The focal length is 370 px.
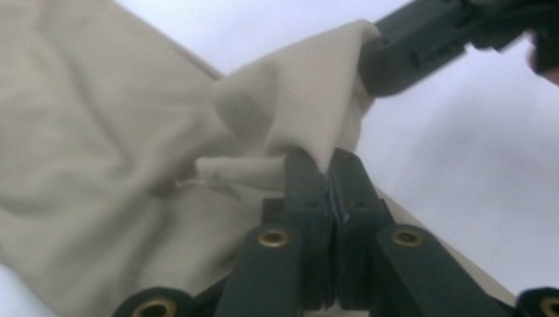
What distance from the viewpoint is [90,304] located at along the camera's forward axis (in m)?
0.165

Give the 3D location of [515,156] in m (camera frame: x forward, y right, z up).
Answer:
(0.275, 0.176, 0.001)

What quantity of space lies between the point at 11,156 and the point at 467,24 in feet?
0.740

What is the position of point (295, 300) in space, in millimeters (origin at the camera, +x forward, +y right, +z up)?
(56, 2, -21)

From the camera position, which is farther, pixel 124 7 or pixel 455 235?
pixel 124 7

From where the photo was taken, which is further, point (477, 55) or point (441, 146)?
point (477, 55)

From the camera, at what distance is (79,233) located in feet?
0.596

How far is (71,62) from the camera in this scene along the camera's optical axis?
250 millimetres

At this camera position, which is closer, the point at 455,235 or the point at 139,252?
the point at 139,252

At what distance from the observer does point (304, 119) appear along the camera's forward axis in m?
0.107

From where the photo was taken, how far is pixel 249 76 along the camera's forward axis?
126mm

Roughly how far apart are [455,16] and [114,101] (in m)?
0.199

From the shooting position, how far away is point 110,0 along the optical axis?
0.984ft

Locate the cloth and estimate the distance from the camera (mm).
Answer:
(48, 105), 224 mm

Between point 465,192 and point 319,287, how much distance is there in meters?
0.202

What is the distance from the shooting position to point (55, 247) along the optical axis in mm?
175

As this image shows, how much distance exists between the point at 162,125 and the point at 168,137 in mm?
11

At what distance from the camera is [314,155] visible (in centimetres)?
10.4
